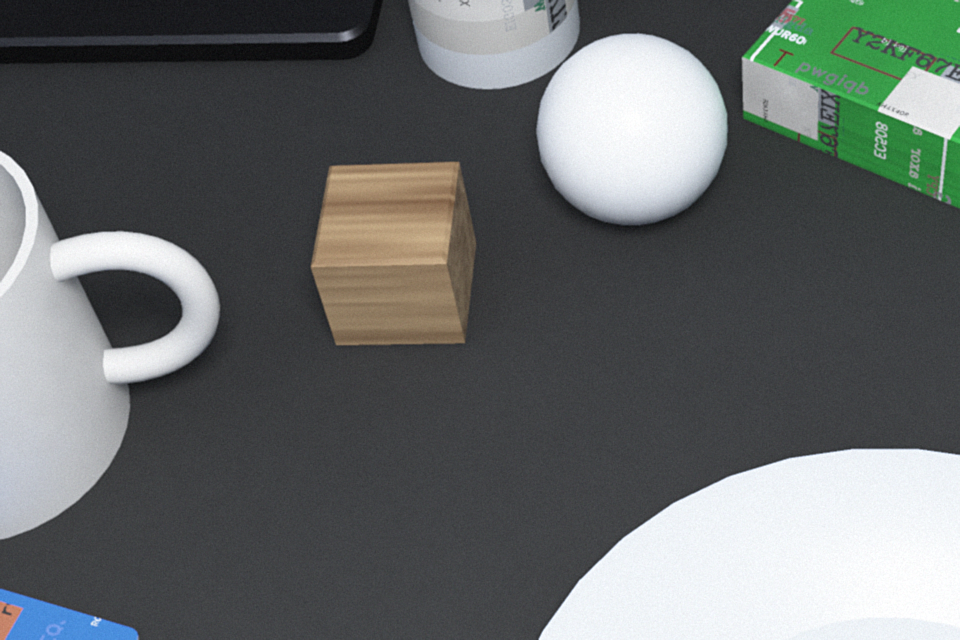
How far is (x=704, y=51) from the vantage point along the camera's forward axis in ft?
1.838

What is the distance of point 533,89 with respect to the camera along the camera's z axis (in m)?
0.560

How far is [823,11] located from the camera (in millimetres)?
525

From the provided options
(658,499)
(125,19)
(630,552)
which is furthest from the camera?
(125,19)

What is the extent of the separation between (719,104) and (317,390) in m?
0.140

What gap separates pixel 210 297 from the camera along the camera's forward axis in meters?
0.463

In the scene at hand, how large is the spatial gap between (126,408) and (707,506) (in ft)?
0.563

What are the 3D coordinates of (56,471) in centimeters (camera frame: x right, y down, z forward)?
(-11.4, 4.1, 47.1)

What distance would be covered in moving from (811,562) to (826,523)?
0.011 metres

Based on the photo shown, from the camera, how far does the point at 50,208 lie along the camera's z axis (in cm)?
55.6

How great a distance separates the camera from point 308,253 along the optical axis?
0.529m

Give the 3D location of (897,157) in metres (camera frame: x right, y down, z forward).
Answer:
(0.121, -0.047, 0.506)

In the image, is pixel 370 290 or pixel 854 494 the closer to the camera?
pixel 854 494

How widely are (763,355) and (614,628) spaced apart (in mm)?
101

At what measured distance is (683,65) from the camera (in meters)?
0.487

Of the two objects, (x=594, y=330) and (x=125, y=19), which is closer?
(x=594, y=330)

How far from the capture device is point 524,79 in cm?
56.1
